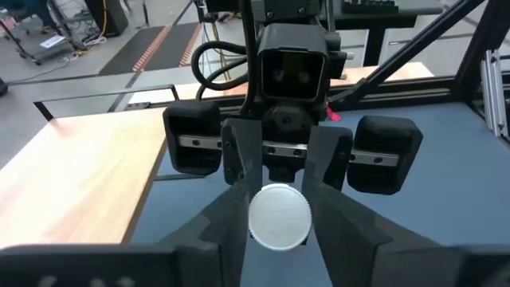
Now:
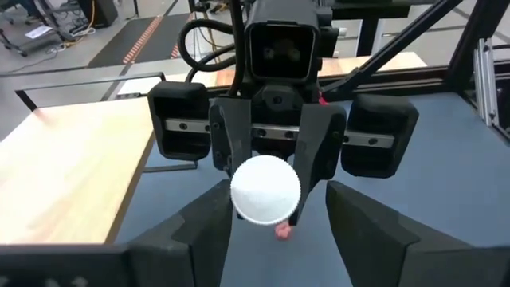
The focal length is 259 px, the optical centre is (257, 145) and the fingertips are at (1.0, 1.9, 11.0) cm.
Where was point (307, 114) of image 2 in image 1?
[316, 136]
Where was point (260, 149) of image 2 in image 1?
[269, 165]
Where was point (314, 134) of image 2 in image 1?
[322, 156]
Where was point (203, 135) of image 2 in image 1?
[215, 151]
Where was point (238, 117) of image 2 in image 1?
[250, 137]
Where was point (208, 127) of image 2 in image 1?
[220, 144]
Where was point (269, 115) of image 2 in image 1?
[278, 133]
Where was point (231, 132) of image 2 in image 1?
[243, 153]
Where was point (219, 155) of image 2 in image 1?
[230, 171]
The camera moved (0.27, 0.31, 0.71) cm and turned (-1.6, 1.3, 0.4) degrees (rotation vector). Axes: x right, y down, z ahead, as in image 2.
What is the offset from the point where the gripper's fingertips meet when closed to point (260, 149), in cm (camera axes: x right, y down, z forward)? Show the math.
Match in image 1: (269, 165)
Lens distortion: small
Without the rotation = (269, 165) rotated by (1.6, -1.3, -0.4) degrees = (263, 158)
Parallax in y = 158 − 149 = 9 px, too small to triangulate
Depth by eye ≈ 18.6 cm
Right of the camera = (x − centre x) × depth ÷ focal length = (260 − 257) × 18.6 ÷ 259 = 0.2 cm
Down from the camera = (y − centre y) × depth ÷ focal length = (149 − 145) × 18.6 ÷ 259 = 0.3 cm
From the fingertips = (right, down, depth) − fingertips = (0.2, 0.3, 18.6) − (1.0, 1.9, 11.0) = (-0.8, -1.6, 7.6) cm
Would closing now pinch that exact spot? no
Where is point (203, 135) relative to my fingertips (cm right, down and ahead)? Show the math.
Match in image 1: (215, 151)
Lens distortion: small
Without the rotation = (215, 151) rotated by (1.6, -1.3, -0.4) degrees = (209, 144)
Parallax in y = 144 − 135 = 9 px, too small to triangulate
Depth by eye ≈ 19.2 cm
Right of the camera = (x − centre x) × depth ÷ focal length = (203 − 257) × 19.2 ÷ 259 = -4.0 cm
Down from the camera = (y − centre y) × depth ÷ focal length = (135 − 145) × 19.2 ÷ 259 = -0.7 cm
From the fingertips = (right, down, depth) − fingertips = (-4.0, -0.7, 19.2) − (1.0, 1.9, 11.0) = (-5.0, -2.6, 8.2) cm
Would closing now pinch that exact spot? no
